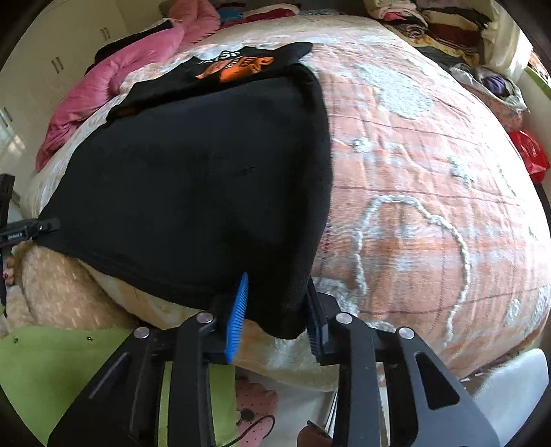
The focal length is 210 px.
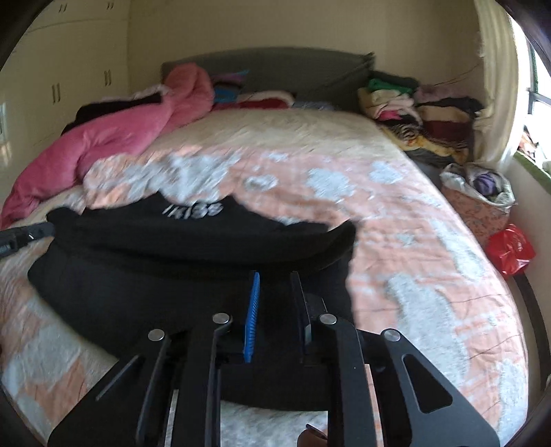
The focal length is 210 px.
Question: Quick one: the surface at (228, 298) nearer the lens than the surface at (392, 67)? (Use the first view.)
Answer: Yes

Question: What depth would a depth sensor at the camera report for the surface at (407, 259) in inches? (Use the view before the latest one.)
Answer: 4.0 in

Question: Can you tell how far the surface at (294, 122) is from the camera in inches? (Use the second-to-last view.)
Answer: 5.9 in

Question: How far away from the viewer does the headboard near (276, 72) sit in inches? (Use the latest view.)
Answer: 58.8 in

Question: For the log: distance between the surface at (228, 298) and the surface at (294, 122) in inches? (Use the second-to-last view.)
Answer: 5.3 in

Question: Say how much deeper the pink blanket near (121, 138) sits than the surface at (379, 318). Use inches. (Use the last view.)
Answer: 14.6 in

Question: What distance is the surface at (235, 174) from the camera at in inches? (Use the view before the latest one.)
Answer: 5.4 in

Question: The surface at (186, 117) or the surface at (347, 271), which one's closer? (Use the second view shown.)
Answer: The surface at (347, 271)

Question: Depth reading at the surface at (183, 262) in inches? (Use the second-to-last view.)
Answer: 5.0 in

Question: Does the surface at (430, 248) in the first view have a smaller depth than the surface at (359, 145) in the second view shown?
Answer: Yes

